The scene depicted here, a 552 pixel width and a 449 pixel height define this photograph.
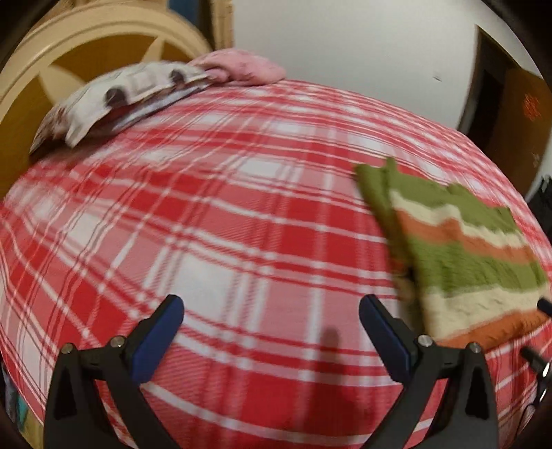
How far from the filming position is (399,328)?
0.074 meters

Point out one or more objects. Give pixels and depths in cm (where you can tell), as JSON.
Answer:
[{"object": "pink pillow", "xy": [242, 67], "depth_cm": 68.7}, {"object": "white wall", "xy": [362, 62]}, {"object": "brown door", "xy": [518, 114]}, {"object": "red plaid bed", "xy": [221, 242], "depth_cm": 16.9}, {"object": "knitted sweater", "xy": [459, 256]}, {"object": "patterned pillow", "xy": [121, 93], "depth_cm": 30.4}]

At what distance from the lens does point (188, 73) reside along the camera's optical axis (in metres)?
0.517

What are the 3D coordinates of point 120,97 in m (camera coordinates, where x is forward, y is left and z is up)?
(0.305, 0.333, 0.307)

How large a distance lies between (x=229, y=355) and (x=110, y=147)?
43.4 centimetres

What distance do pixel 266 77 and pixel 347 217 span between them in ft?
2.950

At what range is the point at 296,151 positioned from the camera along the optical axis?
296 millimetres

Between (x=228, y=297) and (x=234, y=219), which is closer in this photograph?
(x=228, y=297)

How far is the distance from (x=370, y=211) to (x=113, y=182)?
1.041 ft

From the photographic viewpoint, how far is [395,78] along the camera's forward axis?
1163 mm

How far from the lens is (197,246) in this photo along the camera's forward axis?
16.5 cm

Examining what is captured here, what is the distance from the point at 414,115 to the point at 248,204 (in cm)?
123.3

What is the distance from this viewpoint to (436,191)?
0.254 meters

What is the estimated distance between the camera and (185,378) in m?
0.098

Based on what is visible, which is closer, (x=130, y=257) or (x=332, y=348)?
(x=332, y=348)

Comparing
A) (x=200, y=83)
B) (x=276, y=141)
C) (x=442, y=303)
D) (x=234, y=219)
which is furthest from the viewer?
(x=200, y=83)

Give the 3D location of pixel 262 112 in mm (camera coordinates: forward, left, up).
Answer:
(413, 16, 272)

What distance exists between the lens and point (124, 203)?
0.625 feet
